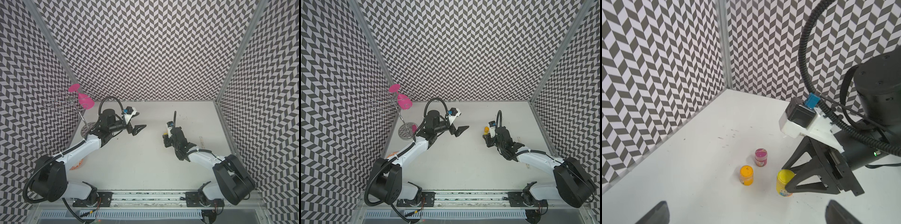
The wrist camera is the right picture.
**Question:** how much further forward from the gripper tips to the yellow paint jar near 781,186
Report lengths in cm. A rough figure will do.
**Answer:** 14 cm

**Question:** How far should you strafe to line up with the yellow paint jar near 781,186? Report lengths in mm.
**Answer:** 76 mm to the right

